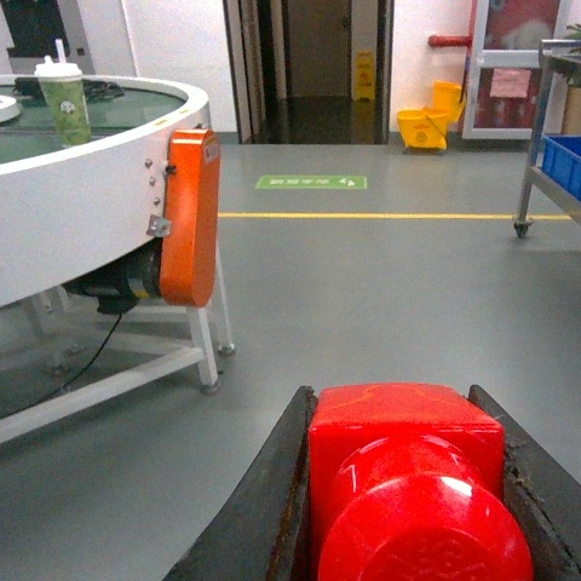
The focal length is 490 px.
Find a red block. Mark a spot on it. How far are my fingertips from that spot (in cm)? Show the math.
Where the fingertips would meet: pixel (388, 412), depth ≈ 10.1 cm
Red block: pixel (407, 456), depth ≈ 7.2 cm
Ahead = object depth − fingertip depth = 7.2 − 10.1 = -2.9 cm
Right of the fingertips ≈ 0.0 cm
Down from the fingertips ≈ 0.0 cm
Total distance = √(ahead² + right² + down²) = √((-2.9)² + 0.0² + 0.0²) = 2.9 cm
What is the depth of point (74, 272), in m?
0.999
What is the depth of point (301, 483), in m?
0.073
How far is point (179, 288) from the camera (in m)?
1.186
